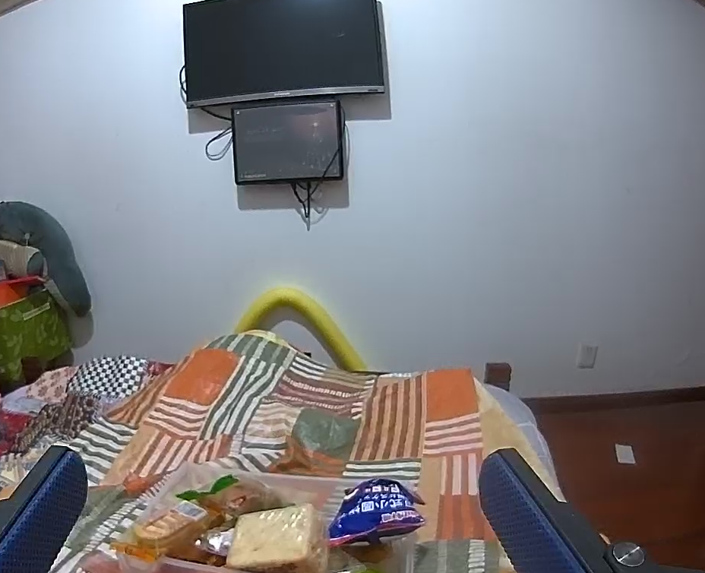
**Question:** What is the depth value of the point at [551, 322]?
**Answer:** 1.81 meters

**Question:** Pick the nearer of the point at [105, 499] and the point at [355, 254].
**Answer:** The point at [105, 499]

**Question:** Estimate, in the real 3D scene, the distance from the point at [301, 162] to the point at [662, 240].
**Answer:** 1.54 meters

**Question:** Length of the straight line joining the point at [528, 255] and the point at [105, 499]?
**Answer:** 1.66 meters

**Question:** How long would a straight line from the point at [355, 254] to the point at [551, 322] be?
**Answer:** 0.85 meters

